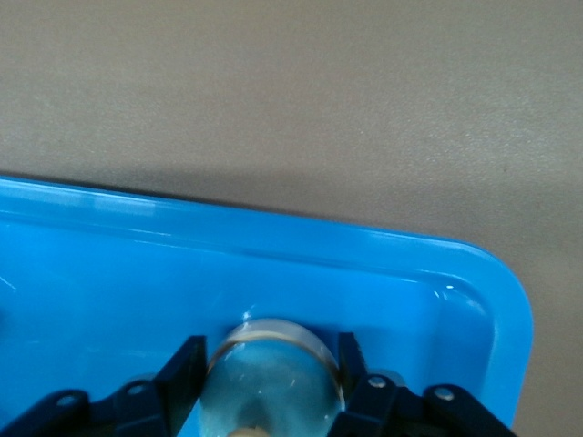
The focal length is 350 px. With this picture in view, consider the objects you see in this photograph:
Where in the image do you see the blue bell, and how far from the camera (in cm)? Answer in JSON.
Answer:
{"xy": [271, 365], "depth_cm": 12.8}

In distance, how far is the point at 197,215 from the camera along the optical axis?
0.129 meters

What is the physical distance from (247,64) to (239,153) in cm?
3.8

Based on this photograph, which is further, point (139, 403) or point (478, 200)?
point (478, 200)

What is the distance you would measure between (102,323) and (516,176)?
0.659ft

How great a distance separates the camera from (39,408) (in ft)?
0.333

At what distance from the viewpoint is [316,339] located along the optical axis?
152 millimetres

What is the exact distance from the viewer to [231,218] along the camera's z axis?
0.422ft

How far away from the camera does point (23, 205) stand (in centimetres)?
13.5

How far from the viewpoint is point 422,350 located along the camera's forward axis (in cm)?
15.9

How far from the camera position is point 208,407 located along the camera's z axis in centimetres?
13.0

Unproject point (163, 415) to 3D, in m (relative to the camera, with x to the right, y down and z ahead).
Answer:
(-0.034, 0.051, 0.091)

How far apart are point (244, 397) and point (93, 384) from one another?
0.324 ft

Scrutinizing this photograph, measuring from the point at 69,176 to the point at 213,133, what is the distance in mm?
71

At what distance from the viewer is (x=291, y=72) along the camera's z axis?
5.88 inches

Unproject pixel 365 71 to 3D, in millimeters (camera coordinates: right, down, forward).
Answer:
(30, -63, 148)

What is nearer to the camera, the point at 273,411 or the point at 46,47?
the point at 273,411

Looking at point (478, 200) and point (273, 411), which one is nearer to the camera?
point (273, 411)
